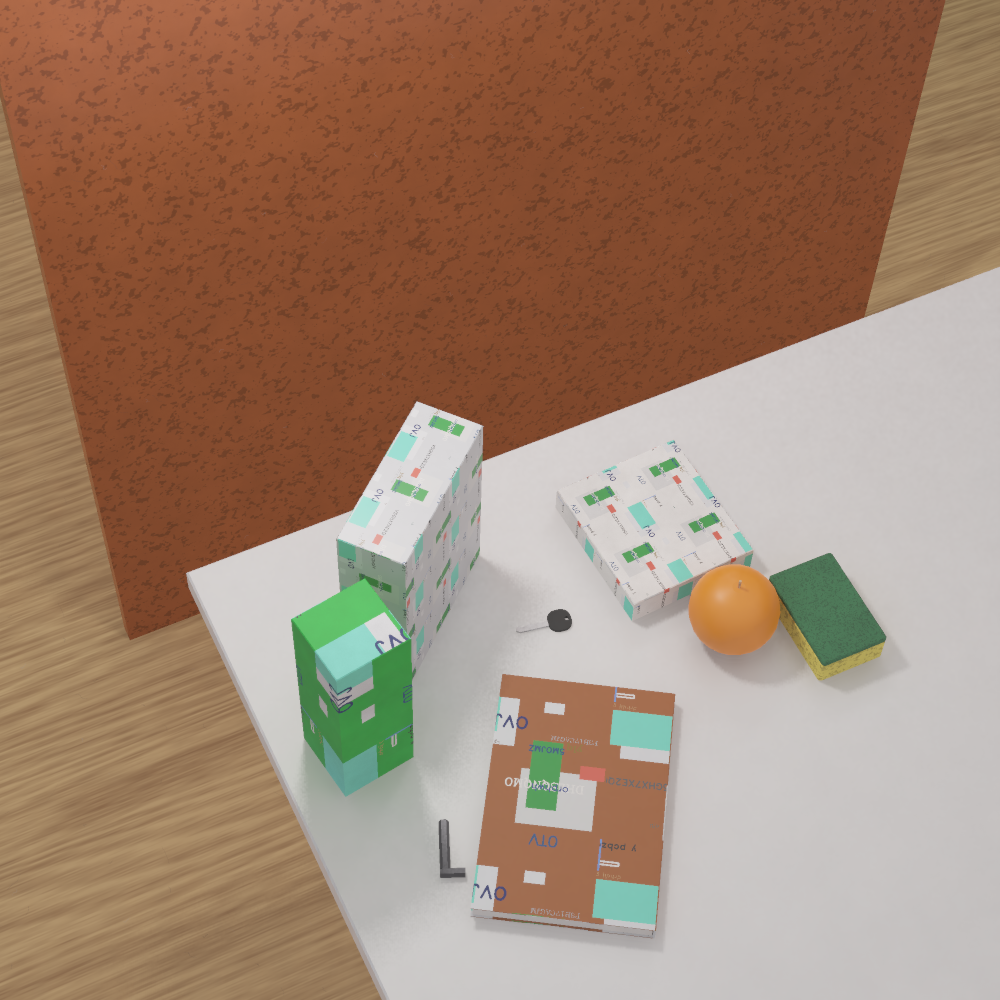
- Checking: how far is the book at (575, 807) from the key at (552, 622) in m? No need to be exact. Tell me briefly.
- 0.2 m
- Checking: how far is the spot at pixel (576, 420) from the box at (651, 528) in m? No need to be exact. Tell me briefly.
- 0.8 m
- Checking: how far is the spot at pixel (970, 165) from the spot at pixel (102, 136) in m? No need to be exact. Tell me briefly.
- 1.6 m
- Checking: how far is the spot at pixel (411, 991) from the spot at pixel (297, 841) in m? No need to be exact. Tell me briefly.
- 0.8 m
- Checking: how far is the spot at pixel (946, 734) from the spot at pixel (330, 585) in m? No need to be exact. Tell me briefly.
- 0.6 m
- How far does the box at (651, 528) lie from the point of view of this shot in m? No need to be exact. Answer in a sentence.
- Its depth is about 2.0 m.
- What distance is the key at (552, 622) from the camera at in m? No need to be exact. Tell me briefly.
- 1.9 m.
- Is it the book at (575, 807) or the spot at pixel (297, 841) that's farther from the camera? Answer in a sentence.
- The spot at pixel (297, 841) sits farther back.
